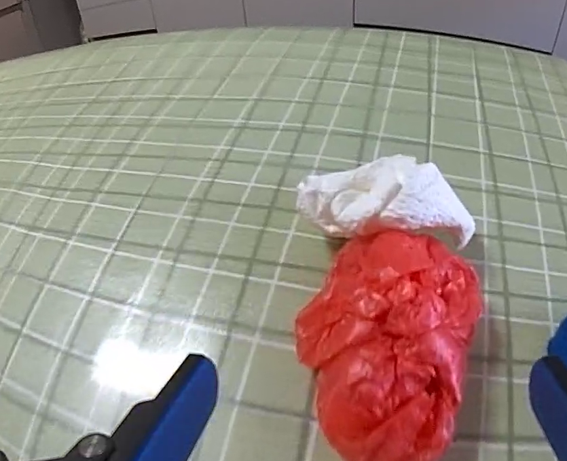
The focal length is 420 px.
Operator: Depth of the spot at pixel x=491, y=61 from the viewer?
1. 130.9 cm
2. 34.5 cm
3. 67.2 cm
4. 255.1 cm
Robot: 2
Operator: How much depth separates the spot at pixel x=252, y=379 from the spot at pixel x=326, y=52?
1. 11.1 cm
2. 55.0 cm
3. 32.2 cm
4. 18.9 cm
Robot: 4
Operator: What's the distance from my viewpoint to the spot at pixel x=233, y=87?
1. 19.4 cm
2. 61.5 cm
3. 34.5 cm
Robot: 3
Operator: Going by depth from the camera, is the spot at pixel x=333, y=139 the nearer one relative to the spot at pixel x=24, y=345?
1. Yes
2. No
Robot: 2
